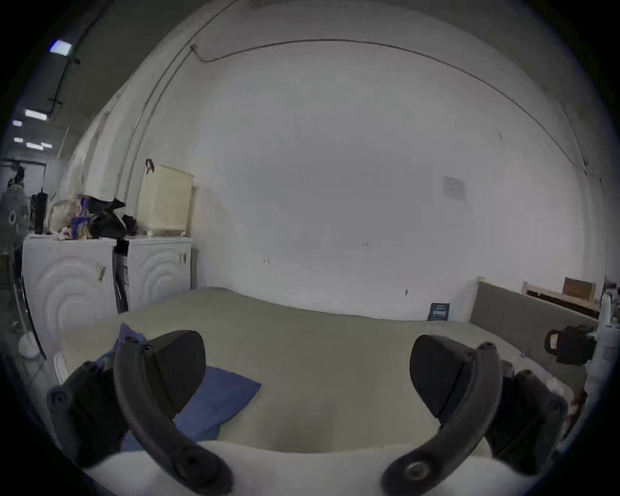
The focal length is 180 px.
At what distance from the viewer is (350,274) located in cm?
116.1

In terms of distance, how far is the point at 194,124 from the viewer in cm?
130.5

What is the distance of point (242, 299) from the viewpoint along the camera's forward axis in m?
1.14

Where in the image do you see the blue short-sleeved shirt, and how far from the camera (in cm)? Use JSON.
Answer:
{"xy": [221, 399], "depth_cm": 33.6}

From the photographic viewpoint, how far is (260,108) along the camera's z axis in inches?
47.58

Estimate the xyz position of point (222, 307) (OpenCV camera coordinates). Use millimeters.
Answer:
(-512, 339, 952)

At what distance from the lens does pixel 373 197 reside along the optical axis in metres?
1.13

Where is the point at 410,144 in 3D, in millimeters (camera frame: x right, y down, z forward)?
(731, -762, 1068)

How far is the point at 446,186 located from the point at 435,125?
53.1cm

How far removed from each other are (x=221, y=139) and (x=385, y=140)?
4.331 feet

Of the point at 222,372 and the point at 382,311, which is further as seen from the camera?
the point at 382,311

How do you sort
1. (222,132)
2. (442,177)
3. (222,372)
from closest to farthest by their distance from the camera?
(222,372), (442,177), (222,132)

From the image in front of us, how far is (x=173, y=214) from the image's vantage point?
108.3 centimetres

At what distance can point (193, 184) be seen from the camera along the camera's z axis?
1331 millimetres

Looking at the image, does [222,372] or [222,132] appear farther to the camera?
[222,132]

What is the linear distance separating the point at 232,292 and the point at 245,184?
0.80m

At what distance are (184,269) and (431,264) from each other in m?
1.75

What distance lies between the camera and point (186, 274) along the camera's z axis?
1158 millimetres
